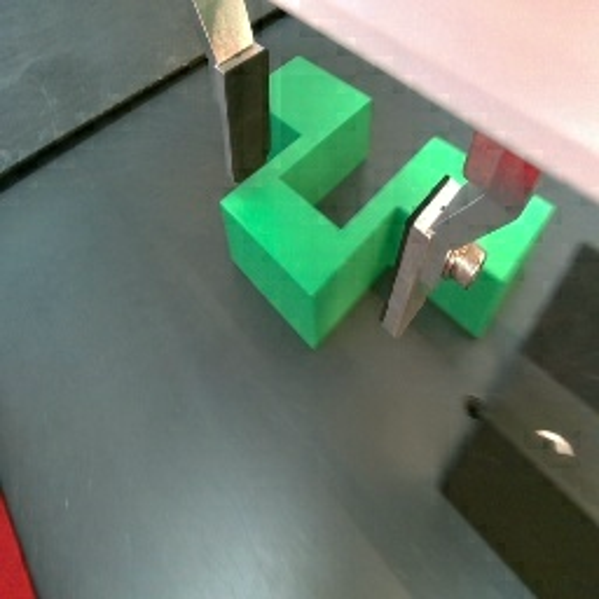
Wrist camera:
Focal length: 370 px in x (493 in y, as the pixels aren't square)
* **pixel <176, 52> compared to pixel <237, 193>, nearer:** Pixel <237, 193>.
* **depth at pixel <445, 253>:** 4 inches.
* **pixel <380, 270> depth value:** 7 inches.
